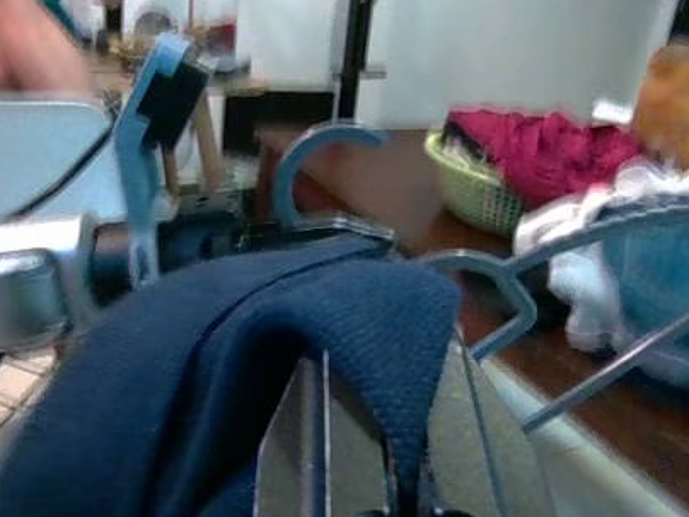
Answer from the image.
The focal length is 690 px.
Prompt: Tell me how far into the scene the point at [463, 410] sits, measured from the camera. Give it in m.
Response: 0.078

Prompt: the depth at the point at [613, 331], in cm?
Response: 60.7

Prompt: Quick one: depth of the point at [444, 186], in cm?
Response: 95.8

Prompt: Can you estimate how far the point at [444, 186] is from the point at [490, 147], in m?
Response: 0.090

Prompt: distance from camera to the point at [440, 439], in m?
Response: 0.074

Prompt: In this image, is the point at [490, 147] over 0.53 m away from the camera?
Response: yes

